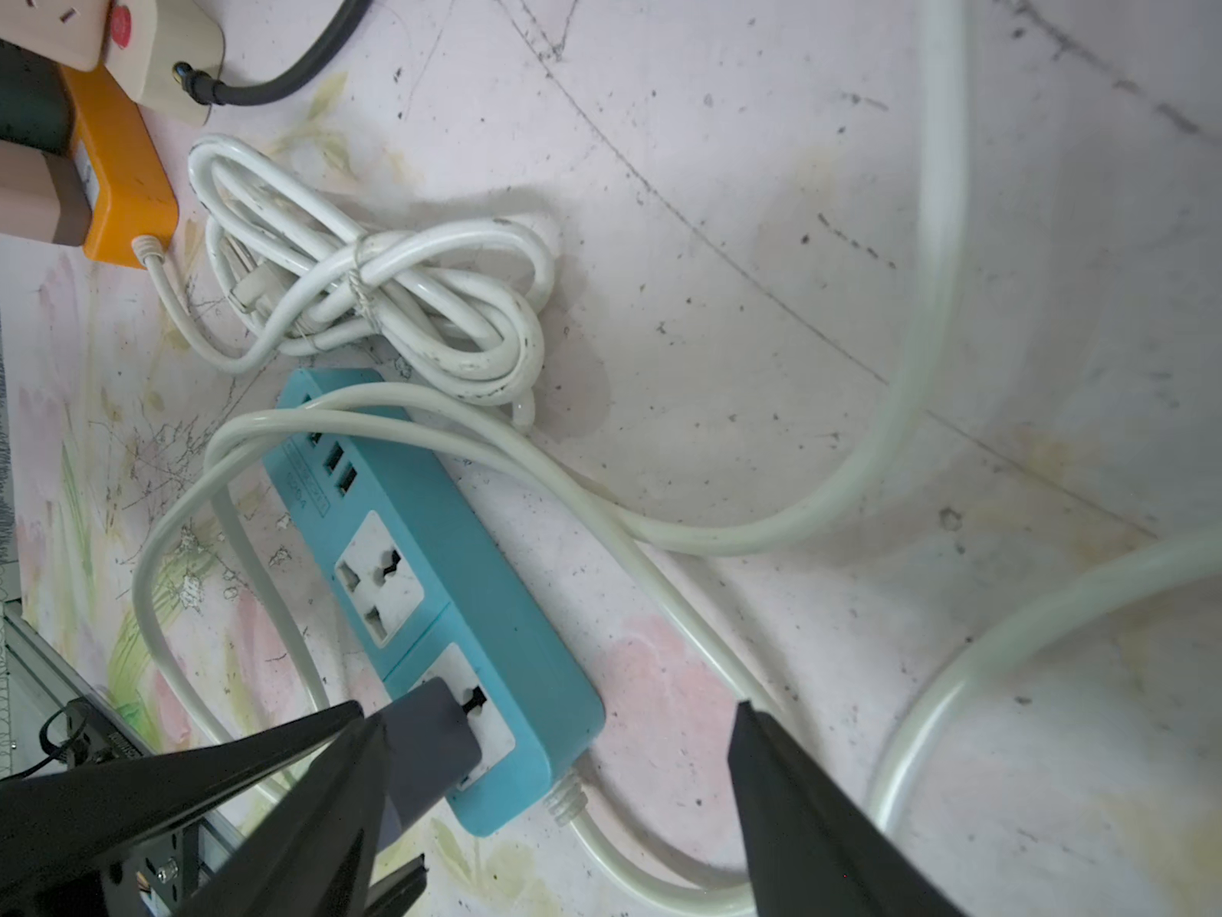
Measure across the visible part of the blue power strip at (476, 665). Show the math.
True span ≈ 12.1 cm
Edges: (350, 437), (547, 792)
Apparent span = sqrt((547 - 350)^2 + (792 - 437)^2) = 406 px
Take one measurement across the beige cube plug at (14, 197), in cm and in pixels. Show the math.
True span ≈ 4.4 cm
Edges: (5, 233), (27, 146)
Apparent span = sqrt((27 - 5)^2 + (233 - 146)^2) = 90 px
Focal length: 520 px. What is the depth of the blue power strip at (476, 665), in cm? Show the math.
Depth = focal length * true span / apparent span = 520 * 12.1 / 406 = 15.5 cm
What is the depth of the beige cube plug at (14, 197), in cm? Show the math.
Depth = focal length * true span / apparent span = 520 * 4.4 / 90 = 25.4 cm
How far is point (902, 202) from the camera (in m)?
0.12
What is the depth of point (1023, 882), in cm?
11.5
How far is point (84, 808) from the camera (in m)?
0.12
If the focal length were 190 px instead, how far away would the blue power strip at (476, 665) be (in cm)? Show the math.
Depth = focal length * true span / apparent span = 190 * 12.1 / 406 = 5.7 cm
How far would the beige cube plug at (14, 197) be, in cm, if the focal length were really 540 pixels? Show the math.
Depth = focal length * true span / apparent span = 540 * 4.4 / 90 = 26.4 cm
